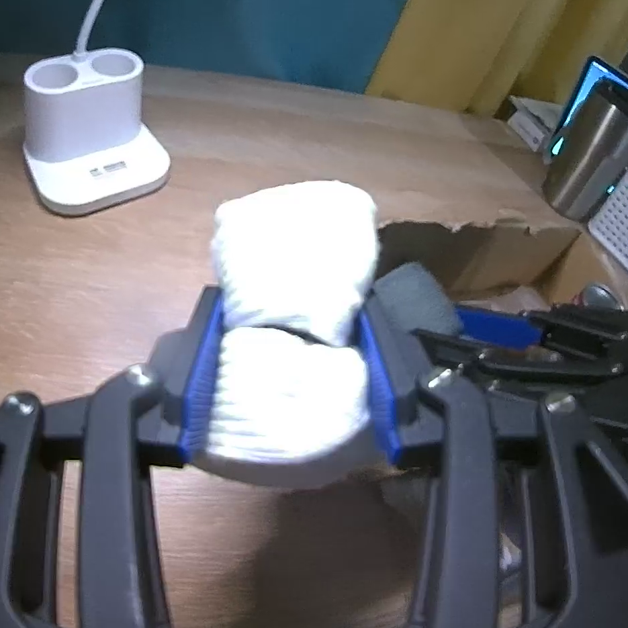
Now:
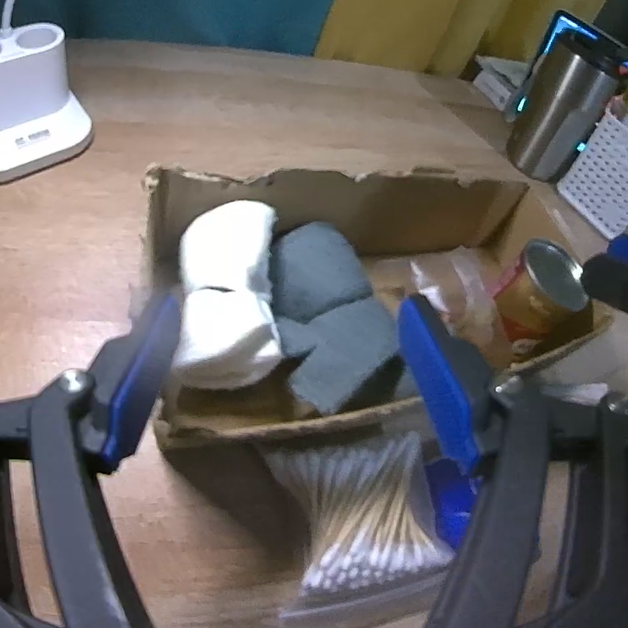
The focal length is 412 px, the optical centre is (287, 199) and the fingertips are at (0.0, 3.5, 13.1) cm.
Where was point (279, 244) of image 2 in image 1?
[375, 286]
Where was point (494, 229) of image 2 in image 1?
[545, 269]
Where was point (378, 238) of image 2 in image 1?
[455, 279]
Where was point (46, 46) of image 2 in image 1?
[125, 75]
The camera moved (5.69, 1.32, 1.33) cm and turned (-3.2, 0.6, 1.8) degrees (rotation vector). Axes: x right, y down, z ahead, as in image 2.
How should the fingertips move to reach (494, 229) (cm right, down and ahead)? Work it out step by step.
Same point in image 1: (545, 269)
Lens distortion: too large to triangulate
Depth ≈ 28.3 cm
Right of the camera ≈ 15.7 cm
Down from the camera ≈ 2.3 cm
Offset = (right, down, depth) - fingertips = (15.7, 2.3, 28.3) - (0.0, 3.5, 13.1) = (15.7, -1.2, 15.2) cm
Between the fingers? no
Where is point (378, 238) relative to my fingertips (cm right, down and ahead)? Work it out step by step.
Same point in image 1: (455, 279)
Lens distortion: too large to triangulate
Depth ≈ 25.2 cm
Right of the camera = (x - centre x) * depth / focal length = (378 - 287) * 25.2 / 412 = 5.6 cm
Down from the camera = (y - centre y) * depth / focal length = (238 - 199) * 25.2 / 412 = 2.4 cm
Offset = (right, down, depth) - fingertips = (5.6, 2.4, 25.2) - (0.0, 3.5, 13.1) = (5.6, -1.1, 12.1) cm
Between the fingers? no
